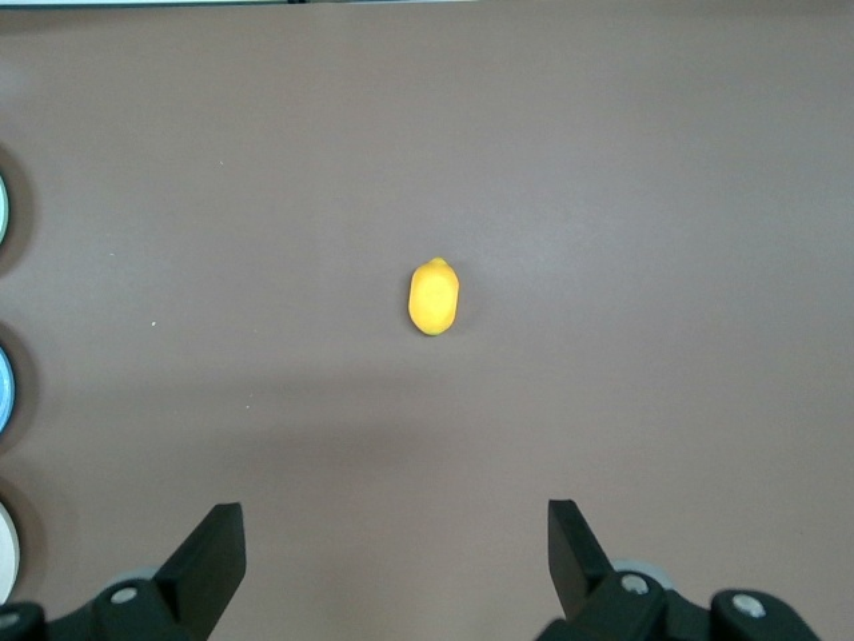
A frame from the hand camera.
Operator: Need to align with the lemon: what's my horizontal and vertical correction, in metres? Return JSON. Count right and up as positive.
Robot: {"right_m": 0.019, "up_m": 0.050}
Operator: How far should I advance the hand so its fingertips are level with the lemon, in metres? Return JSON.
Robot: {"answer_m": 0.431}
